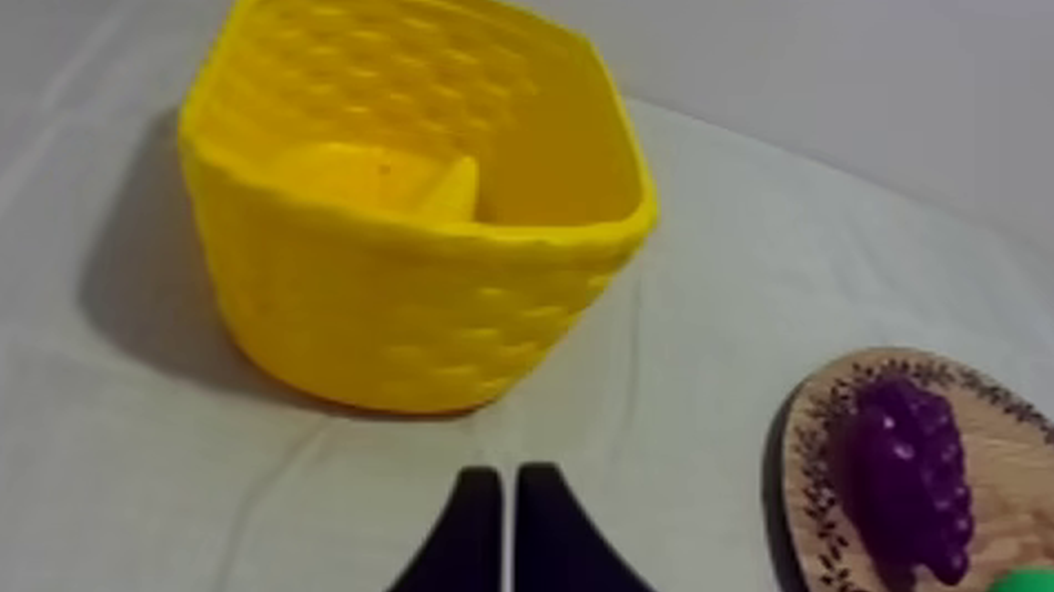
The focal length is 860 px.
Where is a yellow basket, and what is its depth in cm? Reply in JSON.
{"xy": [418, 329], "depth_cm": 32.8}
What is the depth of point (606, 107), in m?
0.408
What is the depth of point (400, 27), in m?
0.458
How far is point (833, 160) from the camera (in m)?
0.716
